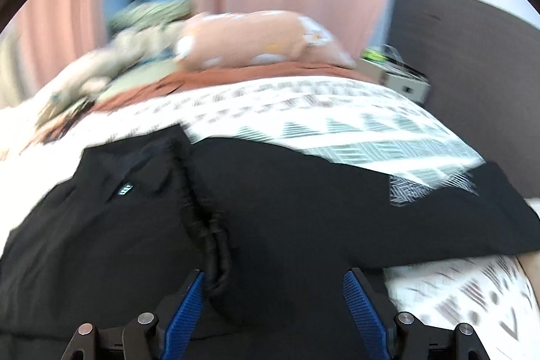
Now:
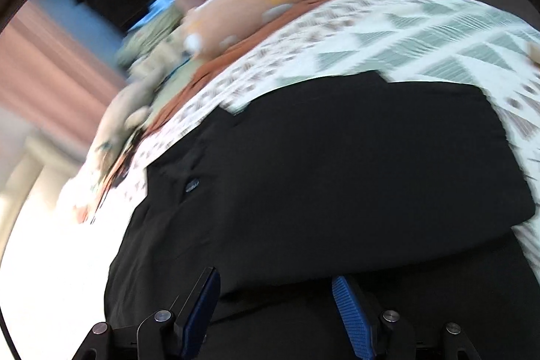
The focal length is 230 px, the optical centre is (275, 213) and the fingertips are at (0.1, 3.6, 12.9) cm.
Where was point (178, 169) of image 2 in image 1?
[117, 165]
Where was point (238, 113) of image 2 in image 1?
[194, 142]
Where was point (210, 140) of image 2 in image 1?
[157, 153]
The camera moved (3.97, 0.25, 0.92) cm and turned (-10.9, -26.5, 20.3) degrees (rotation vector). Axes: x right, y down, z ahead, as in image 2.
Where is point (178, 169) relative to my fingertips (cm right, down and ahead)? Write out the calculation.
Same point in image 1: (117, 165)
Lens distortion: too large to triangulate
Estimated depth ~ 32.6 cm
Right of the camera ~ -14.9 cm
Down from the camera ~ -6.8 cm
From the fingertips = (right, down, depth) - fingertips = (-14.9, -6.8, 32.6) - (0.1, 3.6, 12.9) = (-15.0, -10.4, 19.7) cm
If I closed now, would that point be between the fingertips? no
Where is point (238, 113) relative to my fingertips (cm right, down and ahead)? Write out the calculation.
Same point in image 1: (194, 142)
Lens distortion: too large to triangulate
Estimated depth ~ 29.9 cm
Right of the camera ~ -5.2 cm
Down from the camera ~ -14.2 cm
From the fingertips = (right, down, depth) - fingertips = (-5.2, -14.2, 29.9) - (0.1, 3.6, 12.9) = (-5.3, -17.8, 17.0) cm
If I closed now, would that point be between the fingertips? no
